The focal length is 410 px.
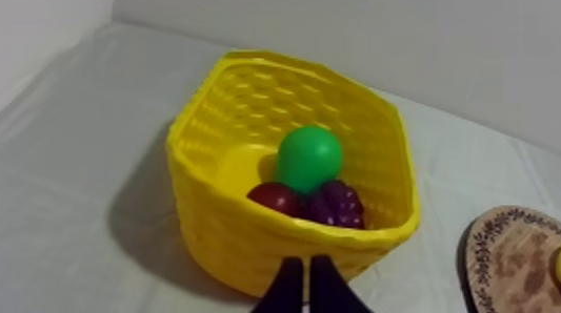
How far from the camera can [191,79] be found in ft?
1.82

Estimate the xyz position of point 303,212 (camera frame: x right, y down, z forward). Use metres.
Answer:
(0.019, 0.045, 0.327)

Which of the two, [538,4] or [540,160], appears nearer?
[538,4]

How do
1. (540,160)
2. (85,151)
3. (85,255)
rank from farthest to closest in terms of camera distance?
(540,160) > (85,151) > (85,255)

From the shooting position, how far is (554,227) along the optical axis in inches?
17.09

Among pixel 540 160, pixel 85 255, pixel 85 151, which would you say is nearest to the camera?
pixel 85 255

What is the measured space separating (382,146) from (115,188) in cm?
25.2

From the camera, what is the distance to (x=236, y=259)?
25.7 cm

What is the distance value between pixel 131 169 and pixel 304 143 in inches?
6.75

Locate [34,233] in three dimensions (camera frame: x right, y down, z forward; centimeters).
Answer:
(-21.0, 6.4, 29.5)

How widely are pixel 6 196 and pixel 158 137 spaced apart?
18.0cm

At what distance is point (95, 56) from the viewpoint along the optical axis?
0.56 meters

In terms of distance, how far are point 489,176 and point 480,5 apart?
10.52 inches

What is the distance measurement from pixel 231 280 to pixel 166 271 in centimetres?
5.8

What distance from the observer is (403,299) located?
0.33 metres

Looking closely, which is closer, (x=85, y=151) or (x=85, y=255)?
(x=85, y=255)

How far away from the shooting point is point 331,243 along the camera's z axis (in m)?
0.22

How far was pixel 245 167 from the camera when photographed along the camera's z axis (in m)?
0.41

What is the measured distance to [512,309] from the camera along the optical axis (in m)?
0.31

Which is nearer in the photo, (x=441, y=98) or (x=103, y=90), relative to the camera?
(x=103, y=90)

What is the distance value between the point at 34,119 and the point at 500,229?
1.806 ft

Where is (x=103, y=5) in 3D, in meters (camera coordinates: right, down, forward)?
(-0.300, -0.256, 0.609)

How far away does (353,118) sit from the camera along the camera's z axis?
0.41m
